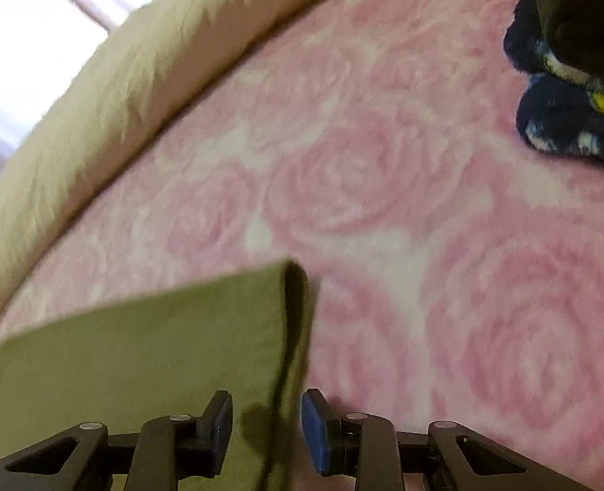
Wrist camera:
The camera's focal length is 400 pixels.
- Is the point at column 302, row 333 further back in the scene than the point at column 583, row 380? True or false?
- true
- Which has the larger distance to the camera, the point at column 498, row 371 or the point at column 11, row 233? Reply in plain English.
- Looks like the point at column 11, row 233.
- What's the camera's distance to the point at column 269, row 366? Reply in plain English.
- Maybe 18.0 centimeters.
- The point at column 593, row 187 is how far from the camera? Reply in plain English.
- It's roughly 14.1 centimeters from the lens.
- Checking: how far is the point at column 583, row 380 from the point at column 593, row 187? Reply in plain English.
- Looks like 8.3 centimeters.
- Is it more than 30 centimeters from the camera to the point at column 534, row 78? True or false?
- false
